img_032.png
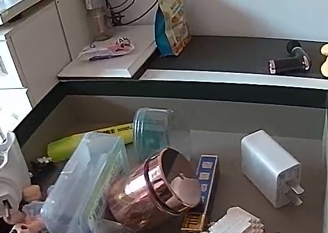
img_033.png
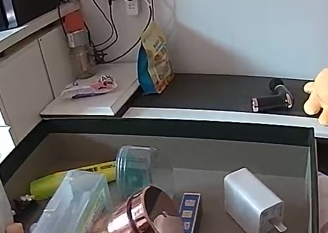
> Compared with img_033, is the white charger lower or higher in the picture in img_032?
higher
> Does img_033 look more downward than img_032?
no
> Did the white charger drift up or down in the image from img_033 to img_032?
up
